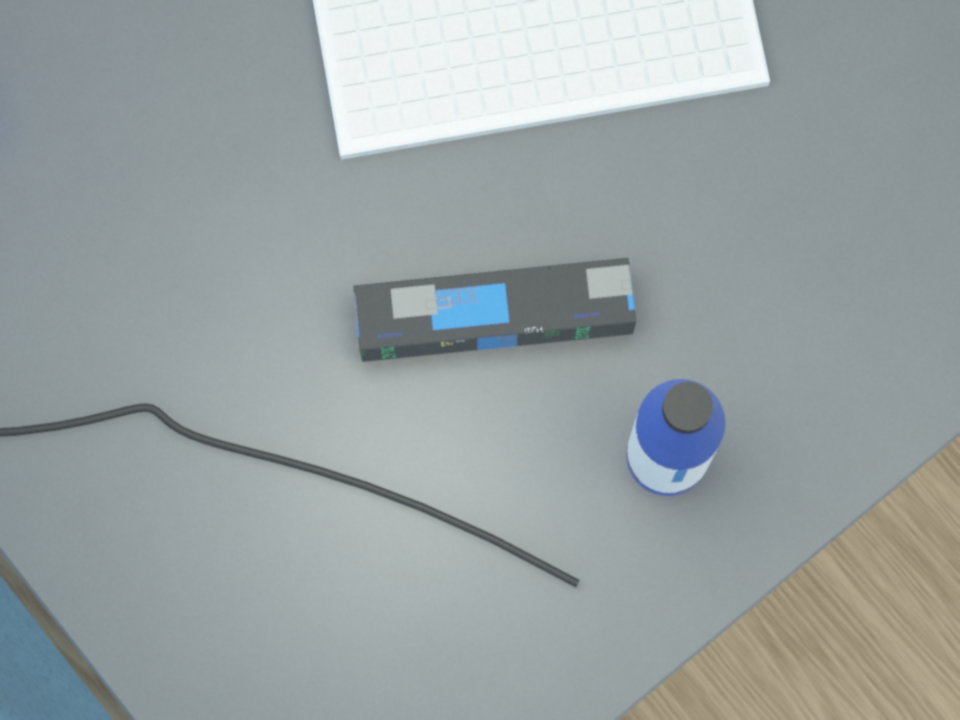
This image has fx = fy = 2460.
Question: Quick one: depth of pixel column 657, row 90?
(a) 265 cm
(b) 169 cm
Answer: b

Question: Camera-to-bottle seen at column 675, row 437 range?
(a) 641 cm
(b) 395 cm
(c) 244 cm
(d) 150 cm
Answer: d

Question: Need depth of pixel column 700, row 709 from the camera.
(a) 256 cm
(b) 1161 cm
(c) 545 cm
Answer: a

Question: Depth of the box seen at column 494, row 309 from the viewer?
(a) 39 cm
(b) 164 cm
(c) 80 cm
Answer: b

